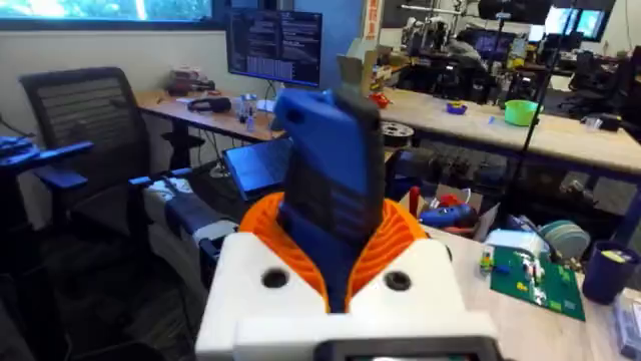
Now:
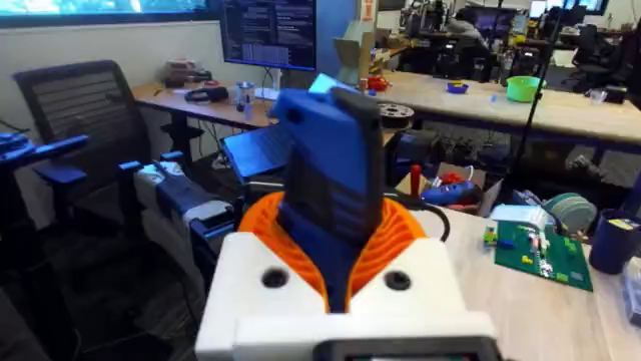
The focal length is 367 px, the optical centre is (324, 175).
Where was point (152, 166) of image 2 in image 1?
[162, 183]
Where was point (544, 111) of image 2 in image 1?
[540, 136]
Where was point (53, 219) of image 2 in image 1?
[49, 221]
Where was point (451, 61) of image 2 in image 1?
[450, 82]
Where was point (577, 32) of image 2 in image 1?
[574, 57]
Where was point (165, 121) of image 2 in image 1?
[167, 129]
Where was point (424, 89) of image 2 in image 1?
[423, 108]
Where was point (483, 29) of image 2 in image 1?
[482, 51]
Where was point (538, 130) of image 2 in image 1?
[534, 154]
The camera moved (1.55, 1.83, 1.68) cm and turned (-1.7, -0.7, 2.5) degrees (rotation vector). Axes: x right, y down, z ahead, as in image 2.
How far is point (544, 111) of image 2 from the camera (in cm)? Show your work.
Match in image 1: (540, 136)
Lens distortion: small
With the camera's turn undone = (540, 136) rotated by (1.7, 0.7, -2.5) degrees = (545, 115)
Parallax in y = 115 - 111 = 4 px, too small to triangulate
Depth ~ 206.0 cm
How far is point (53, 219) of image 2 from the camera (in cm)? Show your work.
Match in image 1: (49, 221)
Lens distortion: small
With the camera's turn undone = (49, 221) rotated by (1.7, 0.7, -2.5) degrees = (59, 221)
Parallax in x = 59 - 53 = 6 px, too small to triangulate
Depth ~ 208.8 cm
